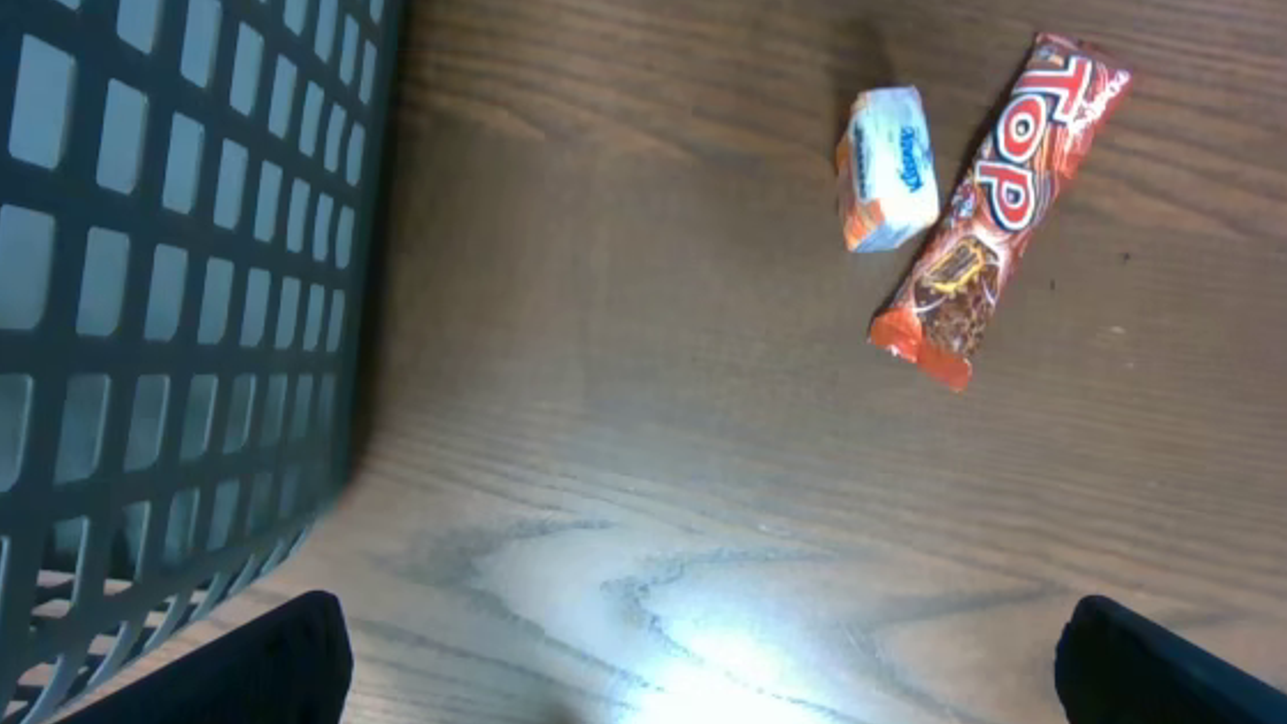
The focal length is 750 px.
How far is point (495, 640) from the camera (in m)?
0.37
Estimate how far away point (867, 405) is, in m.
0.36
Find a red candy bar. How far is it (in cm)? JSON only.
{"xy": [1072, 83], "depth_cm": 33.9}
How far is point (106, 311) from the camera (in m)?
0.18
